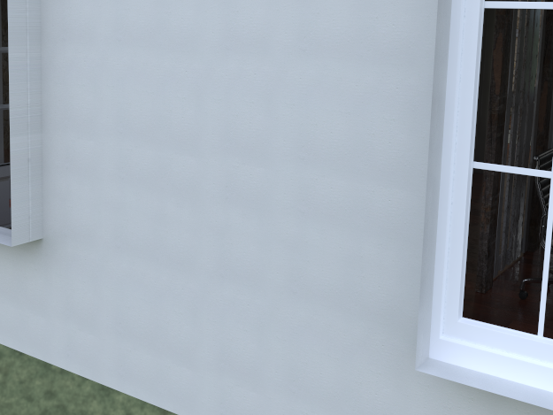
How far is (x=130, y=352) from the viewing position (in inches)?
157

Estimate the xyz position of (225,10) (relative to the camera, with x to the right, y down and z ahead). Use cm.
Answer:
(-22, -84, 329)

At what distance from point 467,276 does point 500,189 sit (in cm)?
71

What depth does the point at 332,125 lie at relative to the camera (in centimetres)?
312

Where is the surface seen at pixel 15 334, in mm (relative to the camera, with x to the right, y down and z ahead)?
(-1478, 719, 4465)

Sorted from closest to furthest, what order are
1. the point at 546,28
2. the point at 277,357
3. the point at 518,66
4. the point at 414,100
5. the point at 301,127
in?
the point at 414,100, the point at 301,127, the point at 277,357, the point at 518,66, the point at 546,28

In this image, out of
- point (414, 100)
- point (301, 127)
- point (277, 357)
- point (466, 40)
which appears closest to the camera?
point (466, 40)

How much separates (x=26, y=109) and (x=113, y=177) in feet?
2.00

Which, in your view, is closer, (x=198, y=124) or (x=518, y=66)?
(x=198, y=124)

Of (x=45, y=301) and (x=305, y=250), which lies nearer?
(x=305, y=250)

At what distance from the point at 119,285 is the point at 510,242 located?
3497mm

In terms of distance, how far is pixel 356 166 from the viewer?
310cm

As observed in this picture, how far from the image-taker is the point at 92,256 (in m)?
4.01

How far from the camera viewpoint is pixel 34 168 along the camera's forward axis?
4.06 metres

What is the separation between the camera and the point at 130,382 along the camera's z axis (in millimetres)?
4016

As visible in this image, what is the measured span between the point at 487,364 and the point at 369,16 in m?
1.32

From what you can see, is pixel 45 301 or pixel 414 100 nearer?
pixel 414 100

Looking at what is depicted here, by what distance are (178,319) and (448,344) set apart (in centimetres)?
139

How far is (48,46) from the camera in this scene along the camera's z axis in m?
3.92

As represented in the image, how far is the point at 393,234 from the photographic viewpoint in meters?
3.07

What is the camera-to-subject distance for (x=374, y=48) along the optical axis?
2958 mm

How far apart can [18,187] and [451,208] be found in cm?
228

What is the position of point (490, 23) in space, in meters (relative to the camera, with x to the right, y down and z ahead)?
(2.65, -2.28, 9.64)
